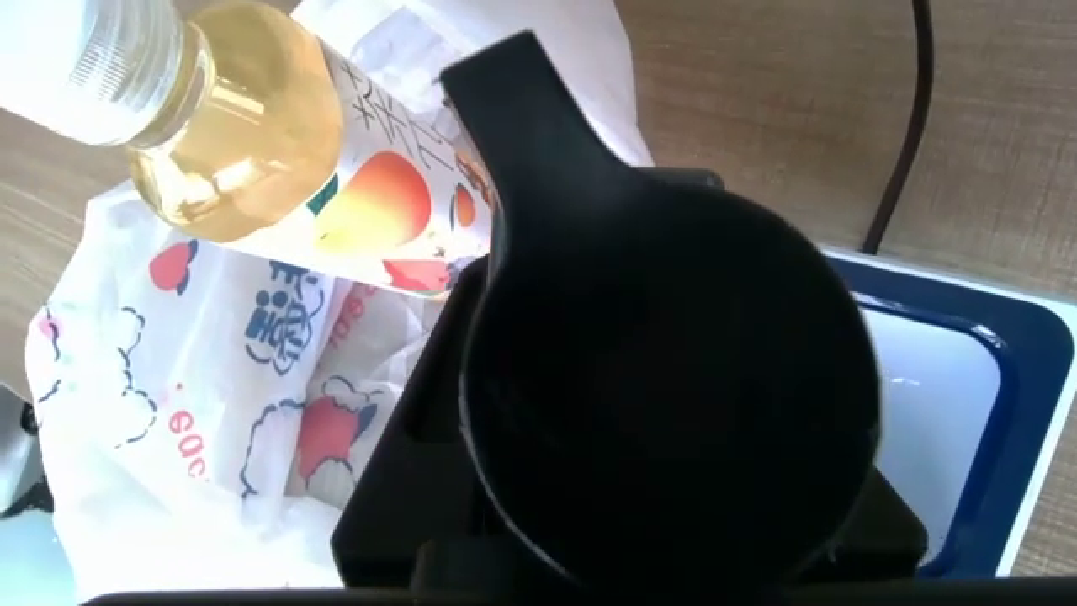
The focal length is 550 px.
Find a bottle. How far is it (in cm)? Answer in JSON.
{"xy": [253, 118], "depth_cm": 13.1}
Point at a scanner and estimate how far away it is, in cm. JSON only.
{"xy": [960, 421], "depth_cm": 13.8}
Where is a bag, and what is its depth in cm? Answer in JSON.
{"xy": [152, 388], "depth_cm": 26.3}
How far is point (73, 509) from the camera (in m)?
0.204
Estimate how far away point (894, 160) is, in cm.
20.6
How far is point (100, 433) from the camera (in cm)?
23.0
